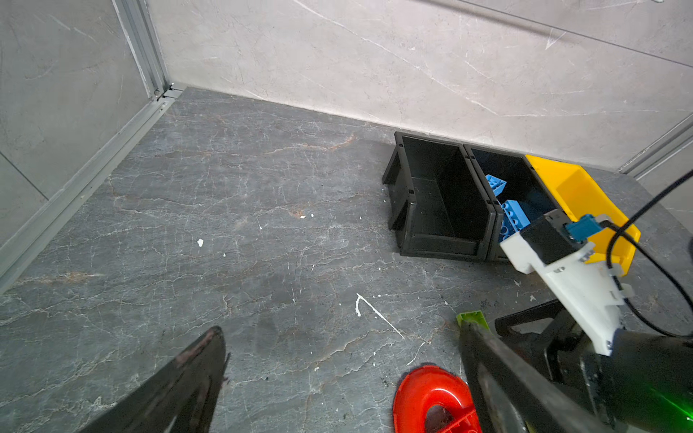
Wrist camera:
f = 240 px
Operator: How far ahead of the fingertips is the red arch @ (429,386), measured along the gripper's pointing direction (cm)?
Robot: 7.7 cm.
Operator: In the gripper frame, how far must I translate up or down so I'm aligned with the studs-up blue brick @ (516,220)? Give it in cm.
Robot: 10.8 cm down.
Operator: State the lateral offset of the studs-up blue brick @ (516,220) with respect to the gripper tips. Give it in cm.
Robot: 27.8 cm to the right.
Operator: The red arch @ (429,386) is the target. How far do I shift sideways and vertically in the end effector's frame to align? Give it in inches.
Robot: 3.3 in to the right, 6.7 in down.
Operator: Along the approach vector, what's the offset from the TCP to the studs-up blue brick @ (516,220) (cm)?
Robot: 27.4 cm.
